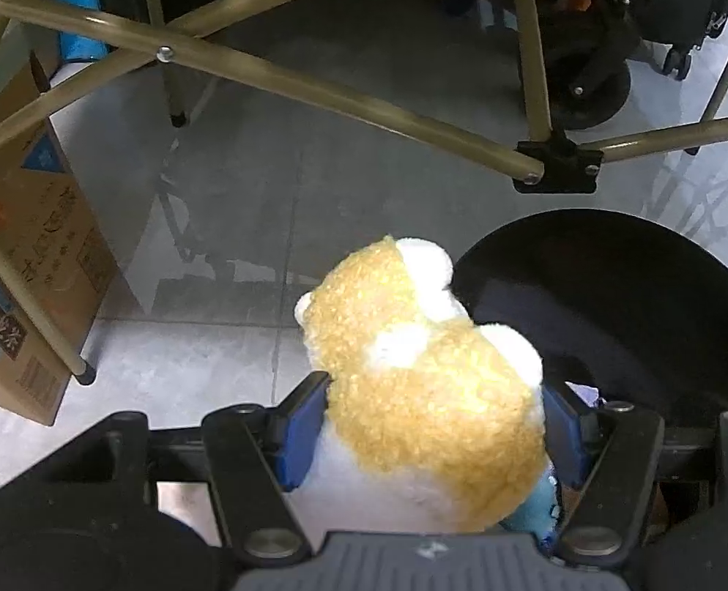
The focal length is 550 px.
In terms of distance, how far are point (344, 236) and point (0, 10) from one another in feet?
1.629

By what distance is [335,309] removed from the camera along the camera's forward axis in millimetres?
164

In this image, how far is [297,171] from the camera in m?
0.724

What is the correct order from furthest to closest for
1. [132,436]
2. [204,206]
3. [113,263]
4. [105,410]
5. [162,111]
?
[162,111], [204,206], [113,263], [105,410], [132,436]

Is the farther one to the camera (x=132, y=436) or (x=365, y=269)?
(x=365, y=269)

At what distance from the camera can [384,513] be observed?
122mm

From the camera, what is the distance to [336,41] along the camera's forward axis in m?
0.914

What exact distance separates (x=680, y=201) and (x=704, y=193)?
5.7 centimetres

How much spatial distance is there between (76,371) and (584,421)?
554mm

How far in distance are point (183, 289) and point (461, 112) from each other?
0.489m

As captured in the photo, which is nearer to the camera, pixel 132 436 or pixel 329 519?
pixel 132 436

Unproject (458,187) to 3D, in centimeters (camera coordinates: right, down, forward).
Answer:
(12.4, -14.3, 71.0)

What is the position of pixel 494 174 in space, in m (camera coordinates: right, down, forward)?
(0.177, -0.165, 0.723)

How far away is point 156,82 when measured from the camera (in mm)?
851

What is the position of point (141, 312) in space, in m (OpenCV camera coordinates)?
(-0.259, 0.023, 0.601)

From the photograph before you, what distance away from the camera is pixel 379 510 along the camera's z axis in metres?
0.122

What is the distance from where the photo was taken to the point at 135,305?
0.606 meters

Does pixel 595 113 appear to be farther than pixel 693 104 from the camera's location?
No

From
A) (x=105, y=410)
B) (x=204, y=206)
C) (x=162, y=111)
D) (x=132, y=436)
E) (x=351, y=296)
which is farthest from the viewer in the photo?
(x=162, y=111)

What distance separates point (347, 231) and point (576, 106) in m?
0.395

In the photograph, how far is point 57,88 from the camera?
0.835ft

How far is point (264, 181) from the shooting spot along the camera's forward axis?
71.4 centimetres
